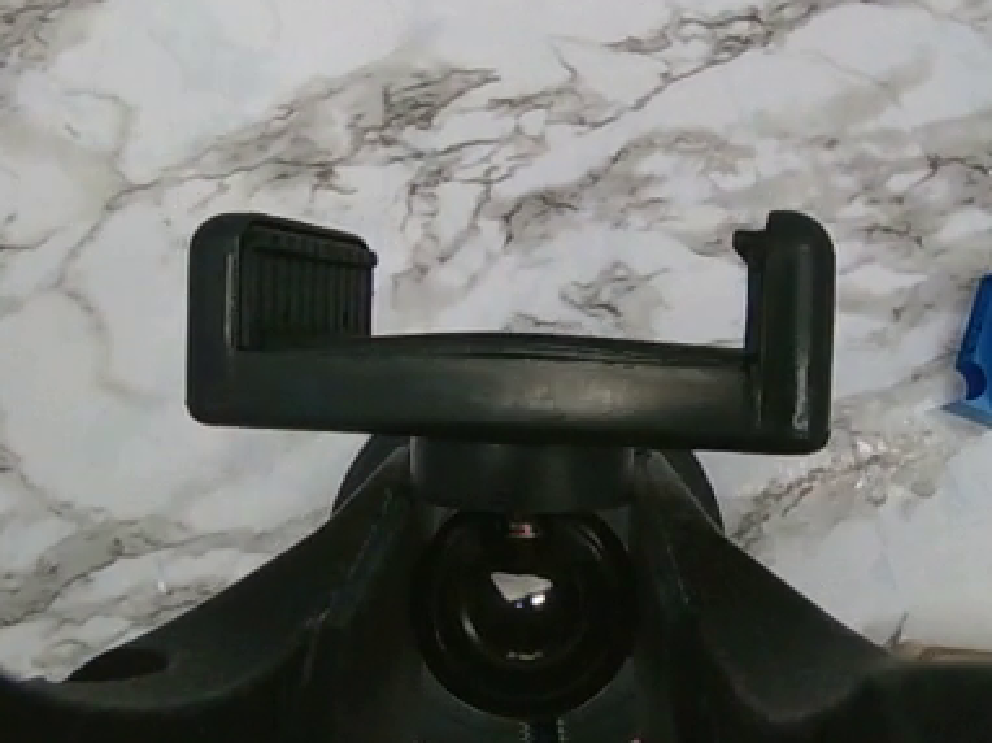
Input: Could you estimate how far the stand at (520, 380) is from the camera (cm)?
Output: 11.1
